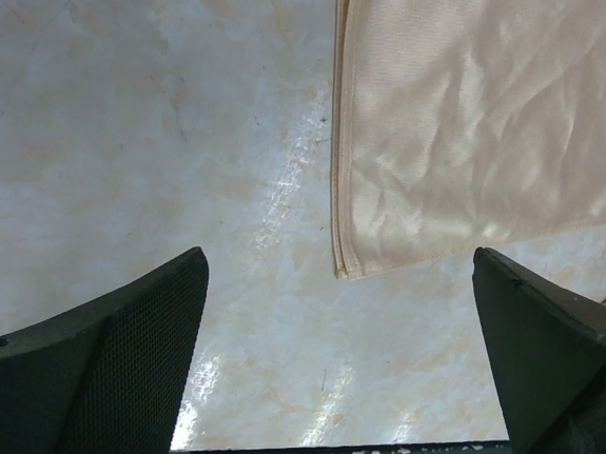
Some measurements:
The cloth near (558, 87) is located two hundred sixteen millimetres from the end effector's fingertips.
